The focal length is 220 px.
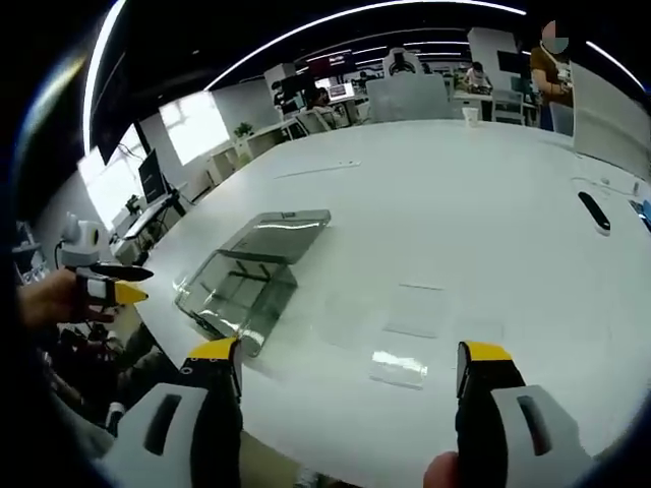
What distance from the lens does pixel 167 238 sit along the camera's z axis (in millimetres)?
621

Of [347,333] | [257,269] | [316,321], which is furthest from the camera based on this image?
[257,269]

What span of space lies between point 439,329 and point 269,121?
6.610 meters

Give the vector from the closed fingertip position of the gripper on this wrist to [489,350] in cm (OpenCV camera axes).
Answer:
(6.3, -0.4, -4.8)

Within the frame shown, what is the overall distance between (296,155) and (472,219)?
2.548 feet

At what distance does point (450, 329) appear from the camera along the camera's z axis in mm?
174

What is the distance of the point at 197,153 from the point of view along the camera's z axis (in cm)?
371.8

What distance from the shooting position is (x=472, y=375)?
67 millimetres

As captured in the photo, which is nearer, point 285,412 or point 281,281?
point 285,412

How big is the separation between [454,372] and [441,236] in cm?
17.9

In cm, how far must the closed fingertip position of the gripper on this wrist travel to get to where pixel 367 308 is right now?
9.4

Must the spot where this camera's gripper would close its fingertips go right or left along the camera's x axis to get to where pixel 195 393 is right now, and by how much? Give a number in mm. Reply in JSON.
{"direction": "left", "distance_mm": 66}

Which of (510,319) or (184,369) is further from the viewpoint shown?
(510,319)

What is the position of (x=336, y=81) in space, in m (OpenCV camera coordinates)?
(-0.085, -2.365, 2.374)

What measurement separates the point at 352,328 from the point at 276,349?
8.7 centimetres

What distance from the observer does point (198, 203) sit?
2.644 ft

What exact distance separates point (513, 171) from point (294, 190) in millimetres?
536

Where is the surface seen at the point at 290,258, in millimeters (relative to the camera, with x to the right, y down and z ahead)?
(-62, 13, 253)

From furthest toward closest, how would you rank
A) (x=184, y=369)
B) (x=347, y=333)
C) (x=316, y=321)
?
(x=316, y=321) → (x=347, y=333) → (x=184, y=369)

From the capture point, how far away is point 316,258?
0.302 m

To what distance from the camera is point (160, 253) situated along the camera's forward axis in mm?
532

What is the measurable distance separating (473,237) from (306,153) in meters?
0.758

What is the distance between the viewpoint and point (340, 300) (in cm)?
23.8

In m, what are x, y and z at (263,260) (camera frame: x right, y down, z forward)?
(-0.103, 0.016, 0.270)

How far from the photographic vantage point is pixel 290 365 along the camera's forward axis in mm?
189

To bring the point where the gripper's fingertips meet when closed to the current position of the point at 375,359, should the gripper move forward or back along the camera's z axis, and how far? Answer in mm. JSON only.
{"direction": "forward", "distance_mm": 48}
